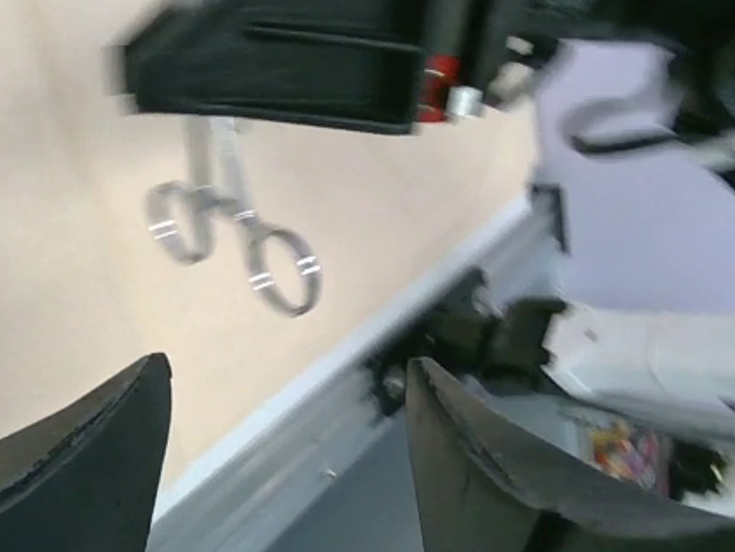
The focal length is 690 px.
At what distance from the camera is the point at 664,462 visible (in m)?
1.363

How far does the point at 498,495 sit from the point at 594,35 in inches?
7.63

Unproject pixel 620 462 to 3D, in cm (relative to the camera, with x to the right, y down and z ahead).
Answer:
(40.8, 30.1, 113.3)

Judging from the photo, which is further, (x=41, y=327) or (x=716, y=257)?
(x=716, y=257)

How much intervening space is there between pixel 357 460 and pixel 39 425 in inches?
21.10

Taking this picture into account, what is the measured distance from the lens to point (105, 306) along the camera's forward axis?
40.0 centimetres

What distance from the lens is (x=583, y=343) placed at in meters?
0.553

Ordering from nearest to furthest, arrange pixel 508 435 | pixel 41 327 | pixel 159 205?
pixel 508 435 < pixel 41 327 < pixel 159 205

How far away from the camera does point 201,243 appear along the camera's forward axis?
0.448 meters

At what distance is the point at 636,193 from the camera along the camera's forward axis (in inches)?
32.76

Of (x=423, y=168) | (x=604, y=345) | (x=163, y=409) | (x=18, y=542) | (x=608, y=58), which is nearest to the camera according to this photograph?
(x=18, y=542)

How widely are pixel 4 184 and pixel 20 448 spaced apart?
0.305 metres

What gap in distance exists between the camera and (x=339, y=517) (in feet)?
1.968

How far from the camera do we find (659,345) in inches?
20.20

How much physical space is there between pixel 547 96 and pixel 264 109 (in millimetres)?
713

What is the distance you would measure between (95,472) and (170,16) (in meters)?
0.125

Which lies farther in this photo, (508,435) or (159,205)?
(159,205)

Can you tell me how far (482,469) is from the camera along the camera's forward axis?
0.087m

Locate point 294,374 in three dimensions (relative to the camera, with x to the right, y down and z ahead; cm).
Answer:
(-5.8, 7.8, 53.7)

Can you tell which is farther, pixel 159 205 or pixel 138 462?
pixel 159 205

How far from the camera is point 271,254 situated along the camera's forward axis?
0.505 meters

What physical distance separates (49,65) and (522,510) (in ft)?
1.222

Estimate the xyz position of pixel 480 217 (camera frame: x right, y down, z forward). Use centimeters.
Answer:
(11.9, -6.2, 74.4)
